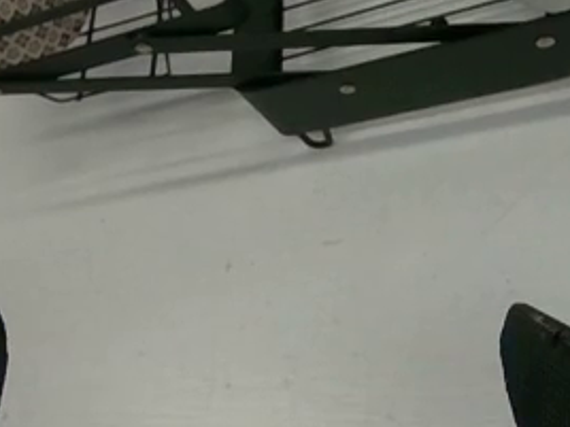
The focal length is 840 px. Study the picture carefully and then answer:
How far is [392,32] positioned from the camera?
383 millimetres

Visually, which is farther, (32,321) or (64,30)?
(32,321)

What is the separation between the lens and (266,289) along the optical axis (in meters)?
0.457

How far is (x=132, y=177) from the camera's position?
1.738ft

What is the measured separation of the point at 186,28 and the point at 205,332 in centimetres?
17.2

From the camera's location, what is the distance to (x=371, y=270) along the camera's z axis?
43.5 cm

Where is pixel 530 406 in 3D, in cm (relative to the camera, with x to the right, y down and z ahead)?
(3.9, 3.1, 13.6)

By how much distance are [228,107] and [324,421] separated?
8.05 inches

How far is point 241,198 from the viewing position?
0.488 m

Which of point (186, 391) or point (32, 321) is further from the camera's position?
point (32, 321)

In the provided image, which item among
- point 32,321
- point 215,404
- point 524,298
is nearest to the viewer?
point 524,298

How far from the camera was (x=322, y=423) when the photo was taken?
1.366 ft

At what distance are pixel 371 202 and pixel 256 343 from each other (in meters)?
0.097

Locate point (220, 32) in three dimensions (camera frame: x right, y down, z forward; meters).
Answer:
(-0.030, -0.083, 0.384)

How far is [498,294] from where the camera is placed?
1.320 ft

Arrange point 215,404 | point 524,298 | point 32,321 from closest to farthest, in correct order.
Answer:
point 524,298 → point 215,404 → point 32,321

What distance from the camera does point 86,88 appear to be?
0.427m

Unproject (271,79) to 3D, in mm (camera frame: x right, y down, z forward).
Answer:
(-7, -67, 420)

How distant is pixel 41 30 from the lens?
0.449 metres

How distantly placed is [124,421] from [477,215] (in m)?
0.223

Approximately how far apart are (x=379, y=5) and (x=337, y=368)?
0.700 feet

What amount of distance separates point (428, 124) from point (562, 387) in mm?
341
